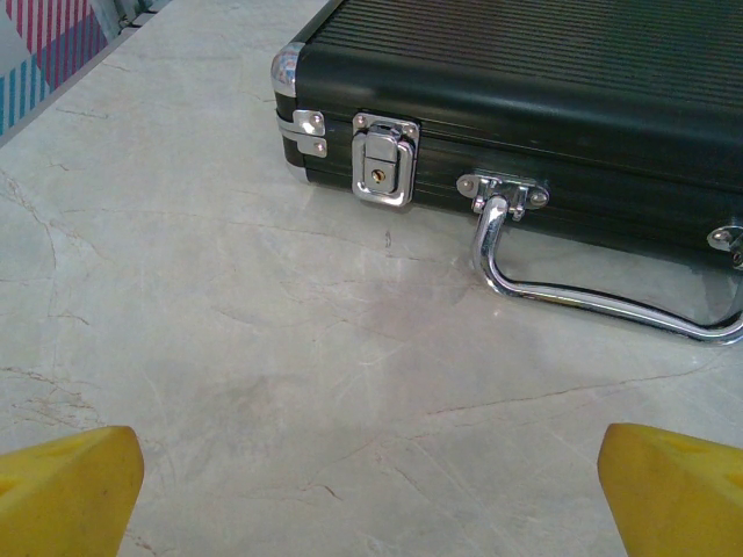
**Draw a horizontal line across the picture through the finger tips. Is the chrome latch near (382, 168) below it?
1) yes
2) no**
2

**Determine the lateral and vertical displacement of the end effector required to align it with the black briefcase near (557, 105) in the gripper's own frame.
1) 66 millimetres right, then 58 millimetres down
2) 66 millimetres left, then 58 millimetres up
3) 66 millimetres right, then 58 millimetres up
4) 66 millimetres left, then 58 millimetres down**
3

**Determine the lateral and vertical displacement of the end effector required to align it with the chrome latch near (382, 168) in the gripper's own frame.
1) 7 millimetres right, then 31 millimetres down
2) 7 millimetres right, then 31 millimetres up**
2

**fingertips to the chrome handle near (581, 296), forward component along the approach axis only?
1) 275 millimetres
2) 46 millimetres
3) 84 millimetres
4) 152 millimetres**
3

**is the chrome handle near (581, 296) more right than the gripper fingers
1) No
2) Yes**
2

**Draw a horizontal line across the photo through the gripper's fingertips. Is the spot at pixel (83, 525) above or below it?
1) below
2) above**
1

